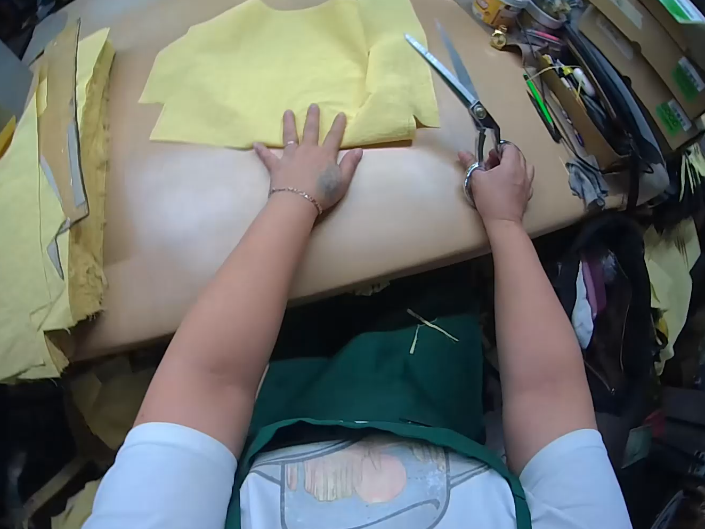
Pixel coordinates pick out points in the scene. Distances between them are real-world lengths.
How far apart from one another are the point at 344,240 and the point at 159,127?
30.2 centimetres

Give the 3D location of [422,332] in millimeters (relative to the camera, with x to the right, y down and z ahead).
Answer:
(102, 97, 460)

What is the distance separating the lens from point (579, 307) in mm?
434

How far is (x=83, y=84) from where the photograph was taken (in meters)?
0.287

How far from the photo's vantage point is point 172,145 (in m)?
0.371

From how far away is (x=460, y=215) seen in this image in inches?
15.32

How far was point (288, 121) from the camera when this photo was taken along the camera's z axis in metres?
0.378

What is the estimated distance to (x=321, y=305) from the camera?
811 mm

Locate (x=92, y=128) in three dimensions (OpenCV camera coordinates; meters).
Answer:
(-0.362, -0.201, 0.329)

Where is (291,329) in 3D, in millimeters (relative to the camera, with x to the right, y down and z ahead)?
(-152, 165, 806)

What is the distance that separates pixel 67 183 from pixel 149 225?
12.7 cm

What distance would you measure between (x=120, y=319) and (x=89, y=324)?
0.161 feet

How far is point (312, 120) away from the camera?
0.378 meters

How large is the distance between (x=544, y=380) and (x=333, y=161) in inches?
12.31

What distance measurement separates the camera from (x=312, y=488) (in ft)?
0.594

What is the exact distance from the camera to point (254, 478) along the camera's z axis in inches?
6.80
